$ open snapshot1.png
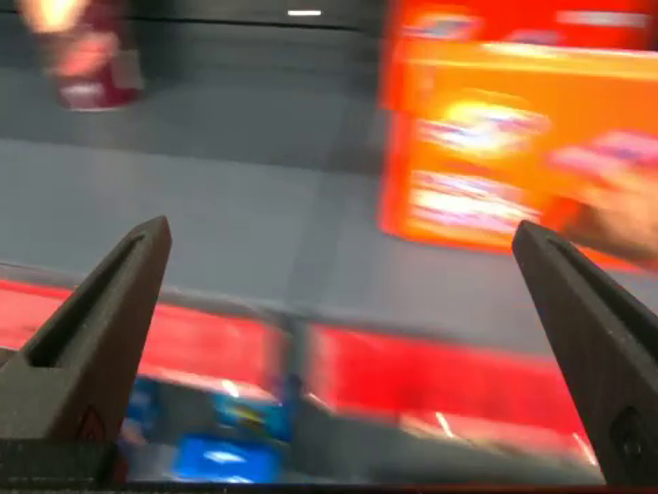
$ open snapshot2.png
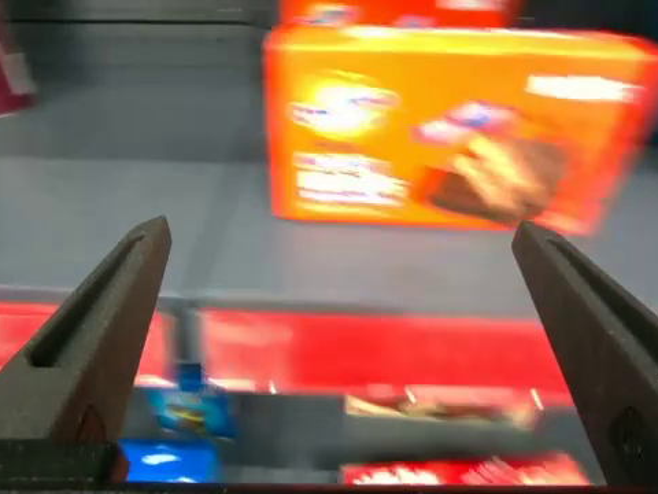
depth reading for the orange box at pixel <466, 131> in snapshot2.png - 242 mm
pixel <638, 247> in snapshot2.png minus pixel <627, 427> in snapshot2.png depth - 189 mm
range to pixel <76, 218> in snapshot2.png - 276 mm
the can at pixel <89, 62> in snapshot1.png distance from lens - 380 mm
